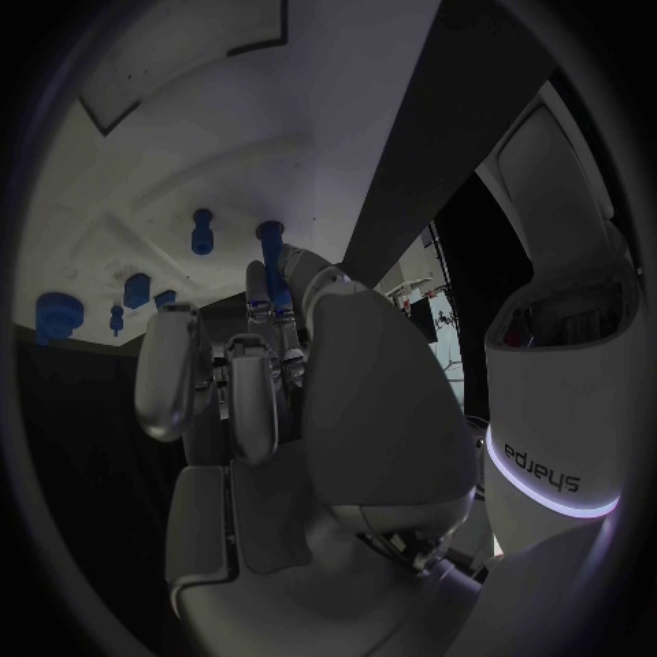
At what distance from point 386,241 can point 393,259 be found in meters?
0.08

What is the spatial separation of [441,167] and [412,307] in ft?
5.72

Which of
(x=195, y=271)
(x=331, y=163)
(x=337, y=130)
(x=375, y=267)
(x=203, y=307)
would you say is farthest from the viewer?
(x=375, y=267)

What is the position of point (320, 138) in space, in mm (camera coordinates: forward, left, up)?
(82, 2, 84)

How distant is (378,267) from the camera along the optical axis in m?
0.32

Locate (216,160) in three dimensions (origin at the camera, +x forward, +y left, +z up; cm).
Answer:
(6.7, 5.3, 6.6)

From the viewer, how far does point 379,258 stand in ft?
0.93

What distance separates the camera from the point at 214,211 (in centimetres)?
9.3

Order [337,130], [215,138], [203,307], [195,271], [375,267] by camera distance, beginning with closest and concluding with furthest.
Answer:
1. [215,138]
2. [337,130]
3. [195,271]
4. [203,307]
5. [375,267]

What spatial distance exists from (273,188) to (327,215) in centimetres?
6.3

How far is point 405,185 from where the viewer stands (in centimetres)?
13.8

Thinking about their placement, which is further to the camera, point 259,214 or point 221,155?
point 259,214

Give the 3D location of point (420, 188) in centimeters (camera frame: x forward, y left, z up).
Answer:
(14.5, -9.4, 10.8)

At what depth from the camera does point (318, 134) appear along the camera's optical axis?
0.08 metres

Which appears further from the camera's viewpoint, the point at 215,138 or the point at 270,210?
the point at 270,210

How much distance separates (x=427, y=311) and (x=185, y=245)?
1.81 meters

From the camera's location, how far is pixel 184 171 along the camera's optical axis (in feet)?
0.21

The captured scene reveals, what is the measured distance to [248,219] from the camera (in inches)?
4.43

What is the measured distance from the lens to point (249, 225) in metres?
0.12

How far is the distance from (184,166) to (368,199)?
0.14 meters

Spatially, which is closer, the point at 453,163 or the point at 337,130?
the point at 337,130

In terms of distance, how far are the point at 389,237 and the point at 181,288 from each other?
250mm

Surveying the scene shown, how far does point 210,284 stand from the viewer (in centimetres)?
16.9
